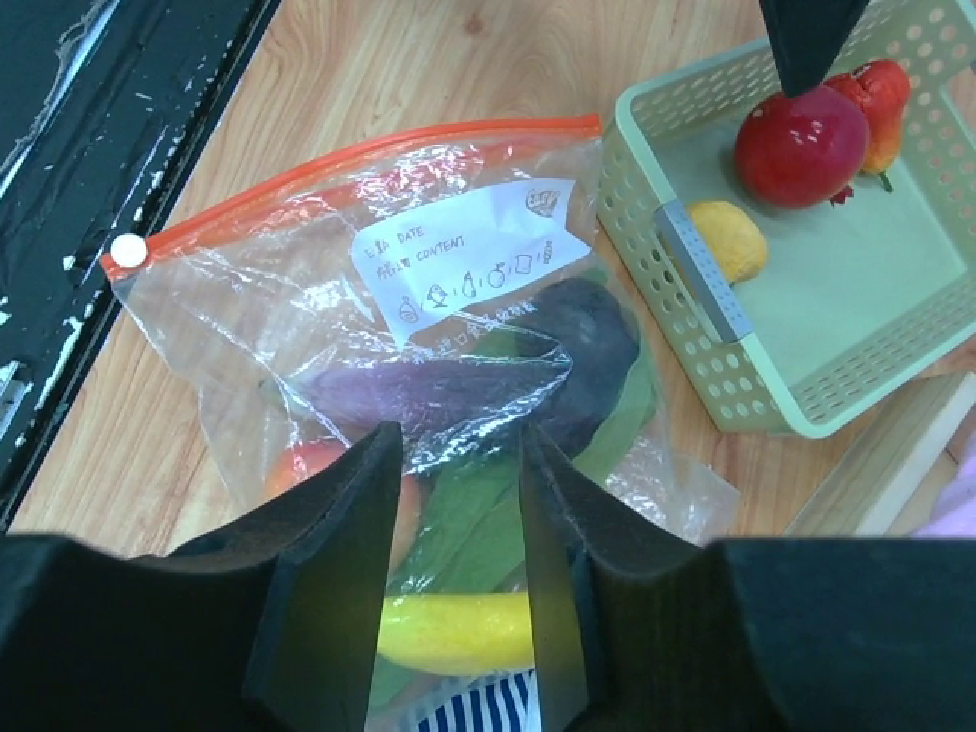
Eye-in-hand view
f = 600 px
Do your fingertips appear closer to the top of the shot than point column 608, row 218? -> no
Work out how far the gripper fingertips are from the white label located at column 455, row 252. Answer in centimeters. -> roughly 14.5 cm
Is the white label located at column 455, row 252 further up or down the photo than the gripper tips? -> up
